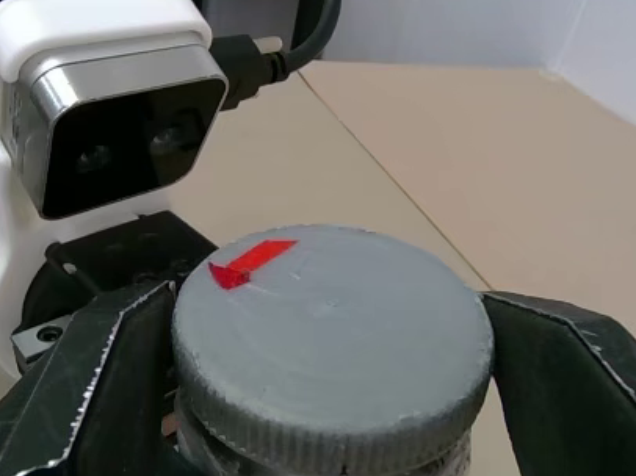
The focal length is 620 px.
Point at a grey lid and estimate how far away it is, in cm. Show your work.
Location: (342, 364)
Edges: (174, 345), (490, 356)
Size in the image = sqrt((490 - 174)^2 + (356 - 345)^2) = 316 px
Real size ≈ 4.6 cm
Depth = focal length * real size / size in the image = 620 * 4.6 / 316 = 9.0 cm
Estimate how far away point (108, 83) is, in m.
0.122
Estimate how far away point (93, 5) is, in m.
0.126
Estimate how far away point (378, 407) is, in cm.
8.1
